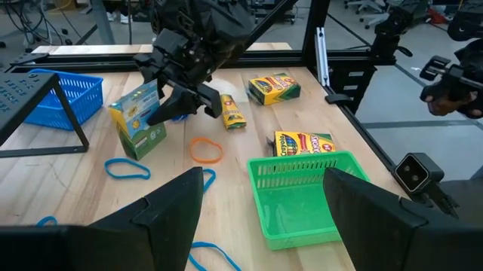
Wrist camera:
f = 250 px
est. length of the yellow crayon box @ (x=275, y=89):
4.4 inches
the green basket @ (x=287, y=176) distance from lens:
13.9 inches
